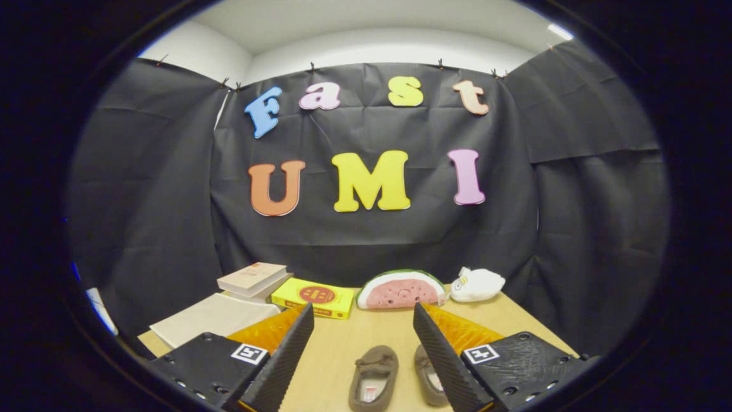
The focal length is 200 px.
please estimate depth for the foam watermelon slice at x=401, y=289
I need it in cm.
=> 60.1
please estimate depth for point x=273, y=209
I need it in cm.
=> 98.0
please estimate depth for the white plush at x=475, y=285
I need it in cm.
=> 55.4
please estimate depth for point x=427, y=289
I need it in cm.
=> 60.0
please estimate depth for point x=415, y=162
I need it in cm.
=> 93.7
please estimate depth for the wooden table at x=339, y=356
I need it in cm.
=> 35.5
